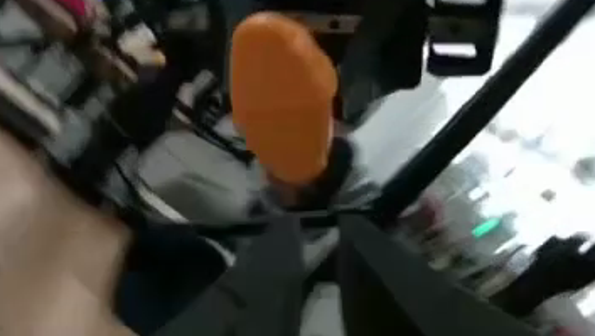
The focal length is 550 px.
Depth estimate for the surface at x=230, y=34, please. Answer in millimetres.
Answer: 269 millimetres
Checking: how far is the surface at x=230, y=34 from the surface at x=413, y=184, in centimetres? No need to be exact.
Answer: 58 centimetres
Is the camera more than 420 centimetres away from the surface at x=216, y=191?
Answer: no
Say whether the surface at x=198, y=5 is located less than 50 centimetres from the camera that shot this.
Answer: yes
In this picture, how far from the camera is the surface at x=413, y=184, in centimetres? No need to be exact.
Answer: 80 centimetres
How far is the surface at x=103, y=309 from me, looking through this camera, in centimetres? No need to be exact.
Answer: 53 centimetres
